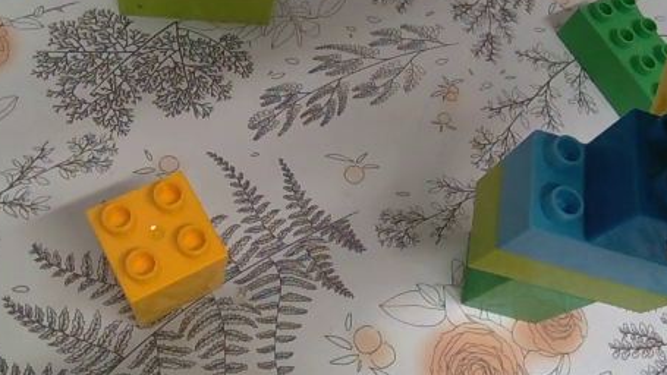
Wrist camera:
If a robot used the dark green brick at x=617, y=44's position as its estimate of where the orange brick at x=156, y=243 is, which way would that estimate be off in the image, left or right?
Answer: right
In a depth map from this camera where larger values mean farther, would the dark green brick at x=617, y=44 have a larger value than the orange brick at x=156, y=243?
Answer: yes
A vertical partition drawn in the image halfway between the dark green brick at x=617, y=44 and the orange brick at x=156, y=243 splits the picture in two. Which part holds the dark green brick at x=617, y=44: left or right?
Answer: right
